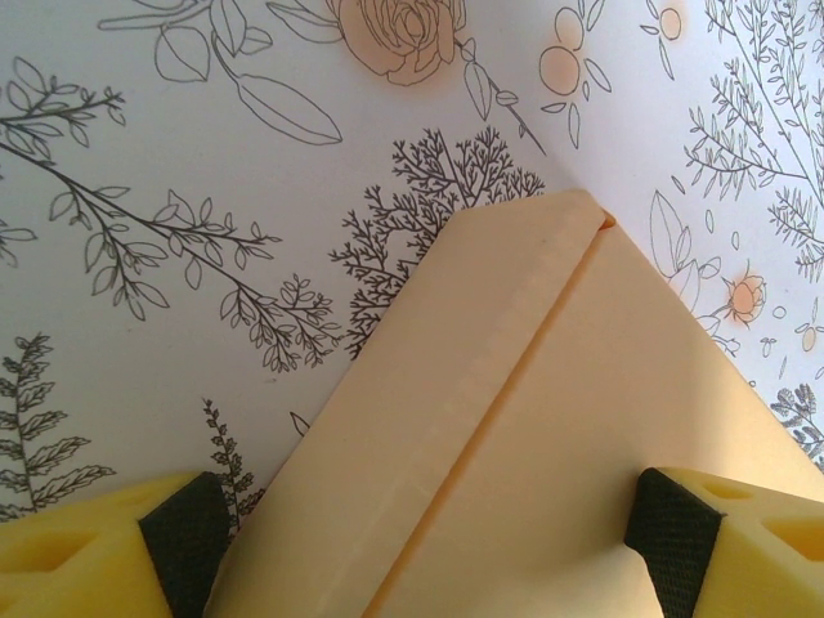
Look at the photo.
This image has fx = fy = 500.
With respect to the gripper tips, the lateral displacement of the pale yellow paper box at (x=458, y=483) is 0.005 meters to the right.
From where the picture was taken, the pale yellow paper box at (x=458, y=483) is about 0.074 meters away.
